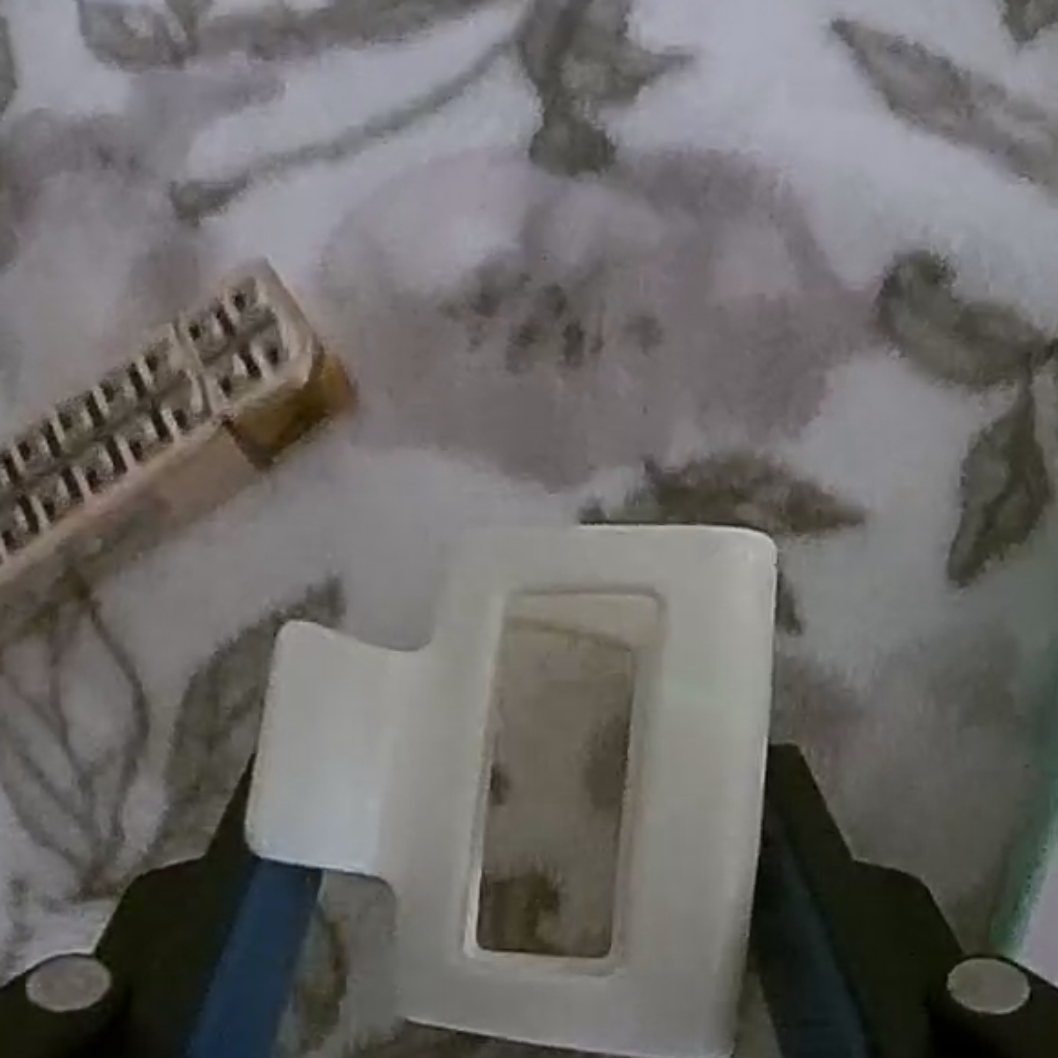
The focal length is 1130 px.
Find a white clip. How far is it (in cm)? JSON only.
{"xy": [376, 743], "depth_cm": 10.5}
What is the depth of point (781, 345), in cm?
15.2
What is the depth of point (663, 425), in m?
0.150
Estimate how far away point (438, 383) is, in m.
0.157
